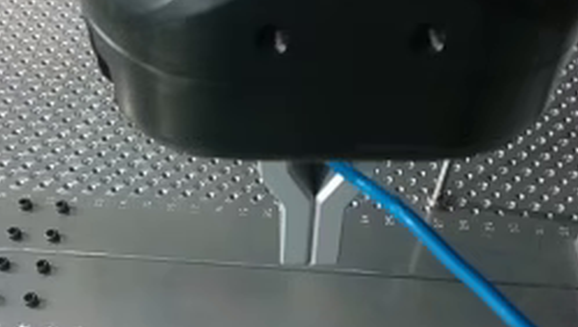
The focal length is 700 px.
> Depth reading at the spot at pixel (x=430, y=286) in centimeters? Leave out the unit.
53.4
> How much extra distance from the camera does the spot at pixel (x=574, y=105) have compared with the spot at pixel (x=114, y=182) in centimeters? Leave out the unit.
9.9
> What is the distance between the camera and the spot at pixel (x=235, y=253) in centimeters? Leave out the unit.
54.5
